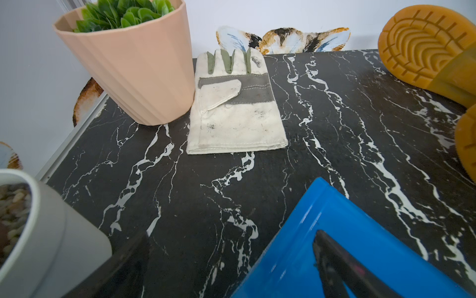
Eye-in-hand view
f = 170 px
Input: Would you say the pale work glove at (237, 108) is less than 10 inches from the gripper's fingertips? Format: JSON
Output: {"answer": true}
